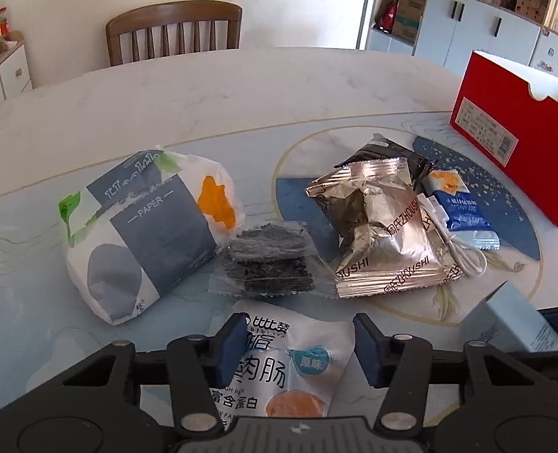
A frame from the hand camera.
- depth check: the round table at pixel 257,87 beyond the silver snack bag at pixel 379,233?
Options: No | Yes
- Yes
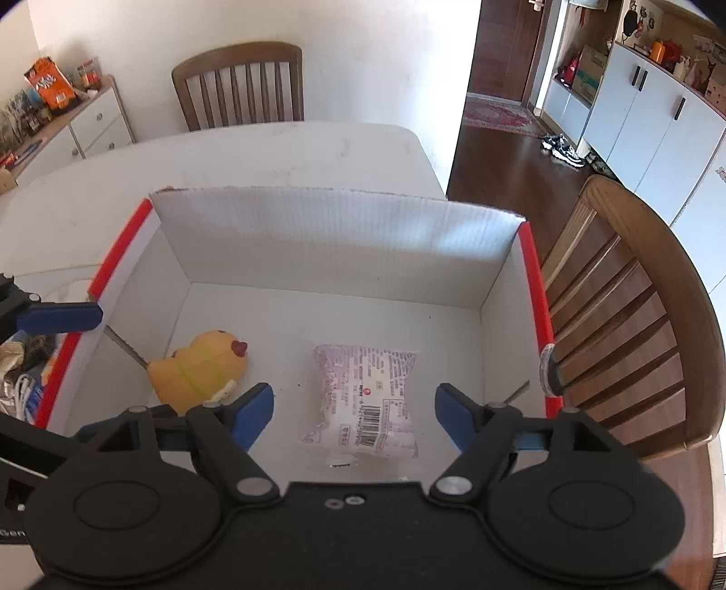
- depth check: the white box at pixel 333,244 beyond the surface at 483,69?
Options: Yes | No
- No
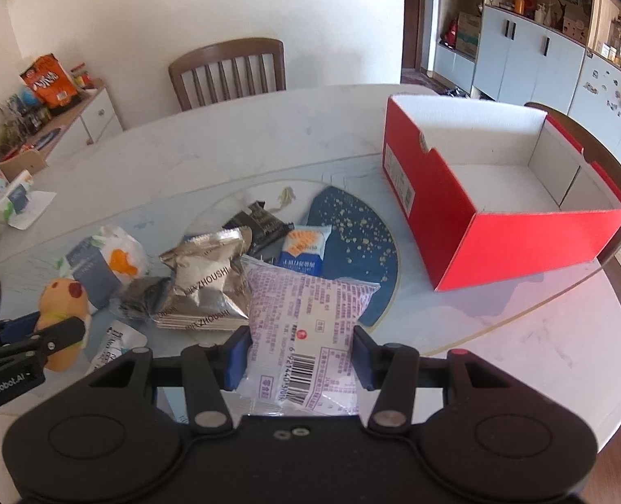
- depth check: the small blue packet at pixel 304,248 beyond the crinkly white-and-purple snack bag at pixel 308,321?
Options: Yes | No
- Yes
